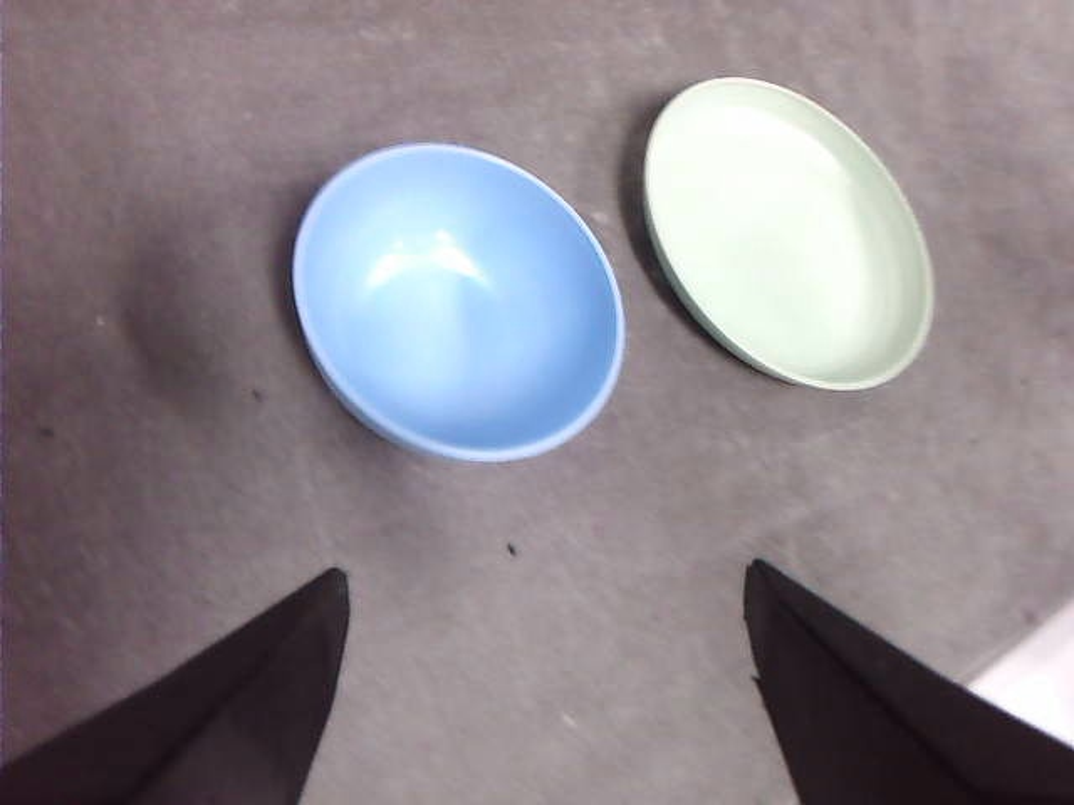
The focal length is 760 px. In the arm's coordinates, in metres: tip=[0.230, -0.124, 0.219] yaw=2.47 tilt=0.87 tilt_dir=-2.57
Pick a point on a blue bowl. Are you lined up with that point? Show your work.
Blue bowl: at (457, 292)
Spot straight below the gripper: (366, 693)
Offset right in the picture: about 0.021 m
Offset up in the picture: about 0.173 m
Picture right, in the arm's axes = (cos(yaw), sin(yaw)) = (cos(2.47), sin(2.47)) = (-0.783, 0.622)
Picture up, in the arm's axes = (-sin(yaw), cos(yaw)) = (-0.622, -0.783)
Move = offset right * picture right + offset up * picture up = 0.021 * (-0.783, 0.622) + 0.173 * (-0.622, -0.783) = (-0.124, -0.122) m
Goal = tip + move = (0.230, -0.124) + (-0.124, -0.122) = (0.106, -0.246) m
Distance to move = sqrt((-0.124)^2 + (-0.122)^2) = 0.174 m
Lined up (within 0.02 m)? 0.174 >= 0.02, so no
